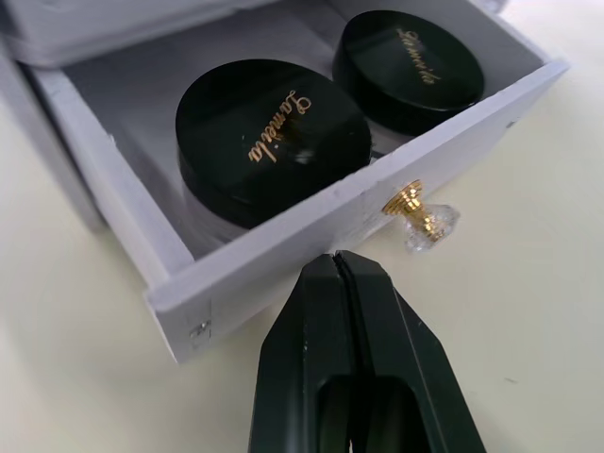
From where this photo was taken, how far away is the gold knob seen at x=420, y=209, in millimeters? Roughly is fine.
Estimated at 96 mm.

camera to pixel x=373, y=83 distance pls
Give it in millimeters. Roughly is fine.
It's roughly 106 mm from the lens.

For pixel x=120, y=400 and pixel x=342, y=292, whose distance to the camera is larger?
Pixel x=120, y=400, by depth.

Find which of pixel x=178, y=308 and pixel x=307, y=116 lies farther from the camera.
It would be pixel x=307, y=116.

